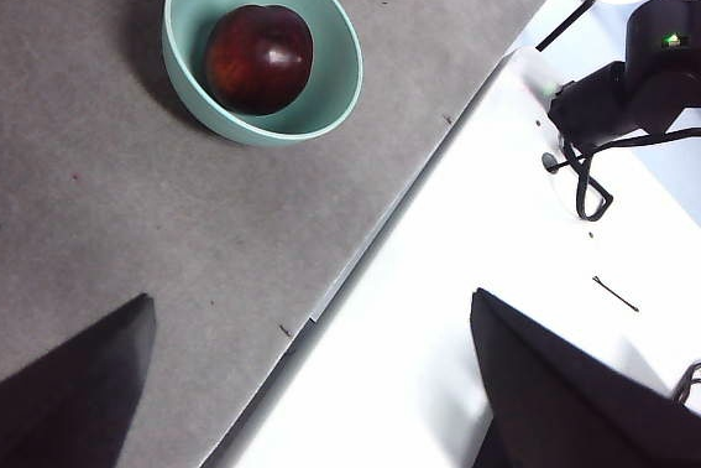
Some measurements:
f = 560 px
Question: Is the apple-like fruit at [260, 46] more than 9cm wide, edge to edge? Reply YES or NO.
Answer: NO

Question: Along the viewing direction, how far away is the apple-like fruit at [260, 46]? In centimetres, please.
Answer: 30.5cm

